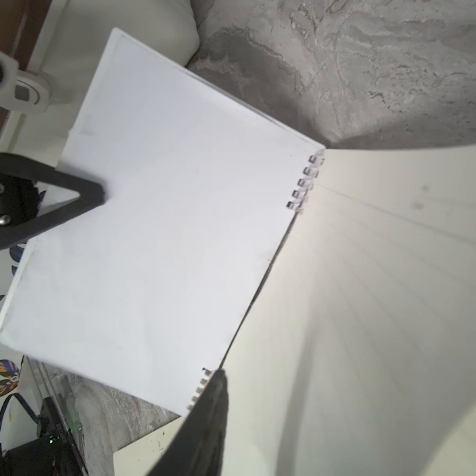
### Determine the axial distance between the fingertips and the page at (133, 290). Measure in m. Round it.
0.12 meters.

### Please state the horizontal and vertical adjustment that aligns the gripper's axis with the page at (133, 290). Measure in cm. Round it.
13 centimeters to the left, 6 centimeters down.

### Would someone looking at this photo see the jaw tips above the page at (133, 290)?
No.

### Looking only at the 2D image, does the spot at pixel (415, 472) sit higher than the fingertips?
No.

